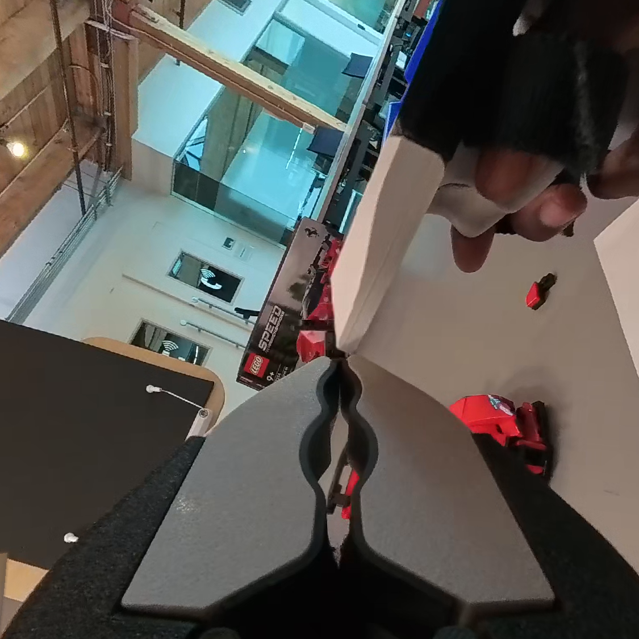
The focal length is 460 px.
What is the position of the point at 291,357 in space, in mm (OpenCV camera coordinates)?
(-39, 65, 685)

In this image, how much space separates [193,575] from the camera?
0.064m

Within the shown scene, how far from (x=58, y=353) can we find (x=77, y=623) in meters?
0.687

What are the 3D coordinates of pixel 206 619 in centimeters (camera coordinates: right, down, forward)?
(-1.5, 4.2, 5.8)

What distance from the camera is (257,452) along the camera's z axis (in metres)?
0.089

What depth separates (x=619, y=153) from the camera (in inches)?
5.42

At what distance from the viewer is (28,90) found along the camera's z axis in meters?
4.597

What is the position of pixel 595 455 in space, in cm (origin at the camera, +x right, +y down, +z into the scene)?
(11.1, 5.6, 17.1)

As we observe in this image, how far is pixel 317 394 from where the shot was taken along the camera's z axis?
107mm

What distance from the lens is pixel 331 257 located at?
72.9cm

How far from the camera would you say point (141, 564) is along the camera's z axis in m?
0.066

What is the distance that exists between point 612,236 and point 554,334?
2.14 inches

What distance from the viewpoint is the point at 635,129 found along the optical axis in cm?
13.5

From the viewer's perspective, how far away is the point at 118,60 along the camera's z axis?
4.959 meters
